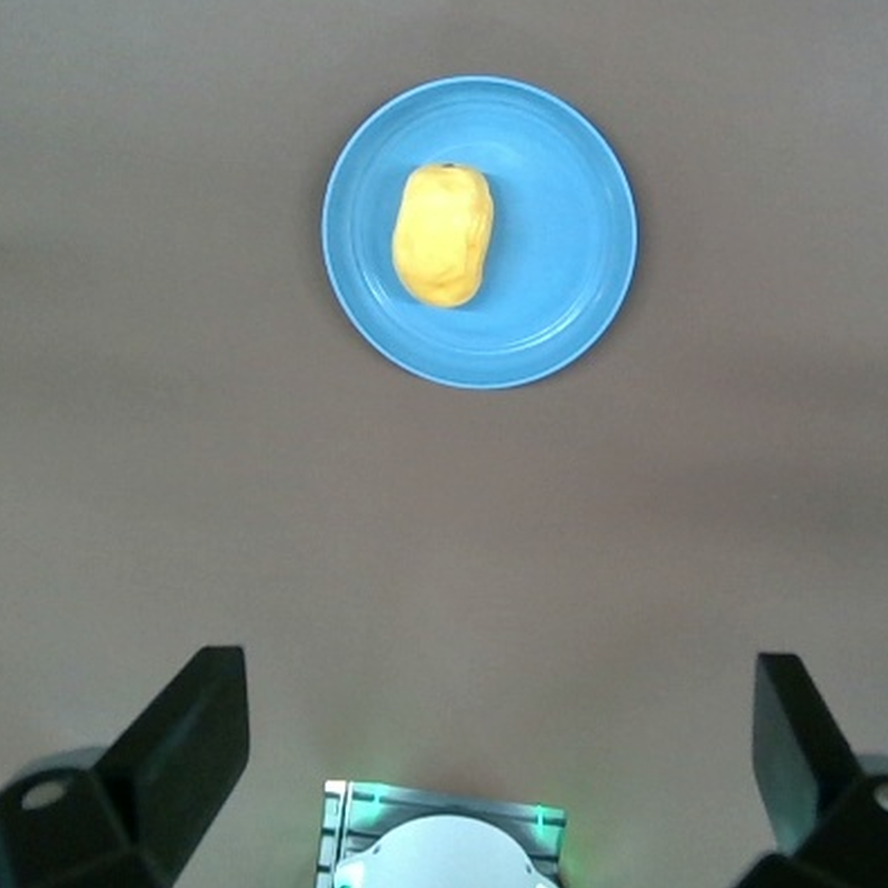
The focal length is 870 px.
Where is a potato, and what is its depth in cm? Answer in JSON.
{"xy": [445, 236], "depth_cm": 51.8}
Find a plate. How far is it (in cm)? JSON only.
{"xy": [566, 241], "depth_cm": 56.7}
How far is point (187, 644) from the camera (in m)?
0.65
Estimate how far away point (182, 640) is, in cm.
65.1
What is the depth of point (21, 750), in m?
0.68
